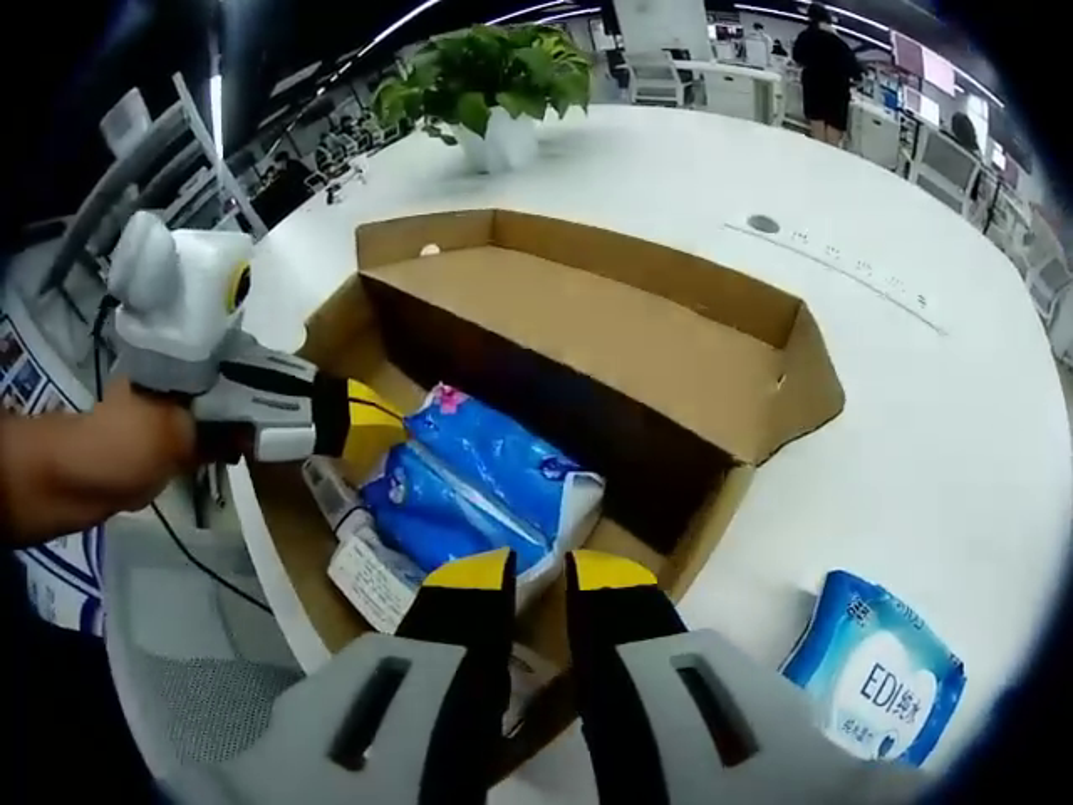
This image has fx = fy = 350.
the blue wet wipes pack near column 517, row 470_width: 38 mm
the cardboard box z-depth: 142 mm
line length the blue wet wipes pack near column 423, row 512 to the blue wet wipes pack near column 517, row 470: 58 mm
